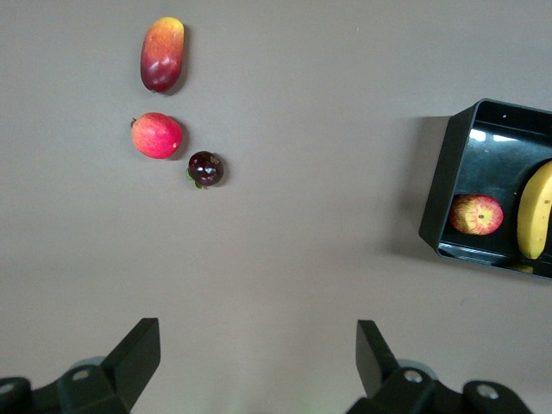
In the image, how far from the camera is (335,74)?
1.892 ft

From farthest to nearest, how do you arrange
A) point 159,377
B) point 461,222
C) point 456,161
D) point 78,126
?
point 159,377, point 78,126, point 461,222, point 456,161

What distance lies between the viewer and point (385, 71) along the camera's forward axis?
57.3 cm

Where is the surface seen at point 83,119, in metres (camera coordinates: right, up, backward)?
(-0.358, 0.167, -0.607)

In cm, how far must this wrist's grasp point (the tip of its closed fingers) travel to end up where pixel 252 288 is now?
48.4

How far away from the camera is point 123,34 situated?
22.95 inches

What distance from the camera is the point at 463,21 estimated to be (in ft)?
1.827

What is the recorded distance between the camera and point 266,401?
672mm

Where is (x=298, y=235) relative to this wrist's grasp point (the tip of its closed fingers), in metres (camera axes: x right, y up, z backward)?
(0.047, 0.016, -0.456)

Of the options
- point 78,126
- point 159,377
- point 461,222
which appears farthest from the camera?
point 159,377

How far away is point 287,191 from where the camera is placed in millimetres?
609

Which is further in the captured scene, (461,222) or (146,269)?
(146,269)

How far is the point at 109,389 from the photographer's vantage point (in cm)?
9.4

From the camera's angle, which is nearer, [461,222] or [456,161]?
[456,161]

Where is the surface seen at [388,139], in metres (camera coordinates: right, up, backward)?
(0.194, 0.126, -0.589)

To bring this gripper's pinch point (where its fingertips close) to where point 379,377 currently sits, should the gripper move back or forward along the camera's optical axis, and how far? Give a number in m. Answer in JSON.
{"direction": "back", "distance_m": 0.048}

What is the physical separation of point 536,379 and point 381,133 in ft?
1.841

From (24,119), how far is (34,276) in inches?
11.88

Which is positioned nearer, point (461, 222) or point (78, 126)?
point (461, 222)

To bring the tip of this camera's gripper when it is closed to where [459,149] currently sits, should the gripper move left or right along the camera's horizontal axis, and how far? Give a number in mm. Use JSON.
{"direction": "right", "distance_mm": 284}

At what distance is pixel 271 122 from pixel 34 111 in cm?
43.7

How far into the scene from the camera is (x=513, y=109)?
0.489 metres

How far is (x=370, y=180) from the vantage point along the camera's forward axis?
60.1 centimetres

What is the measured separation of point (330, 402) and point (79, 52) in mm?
813

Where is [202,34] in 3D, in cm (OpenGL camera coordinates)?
(-13.3, 30.6, -57.7)

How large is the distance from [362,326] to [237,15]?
586 millimetres

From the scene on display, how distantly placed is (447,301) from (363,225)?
21.7 centimetres
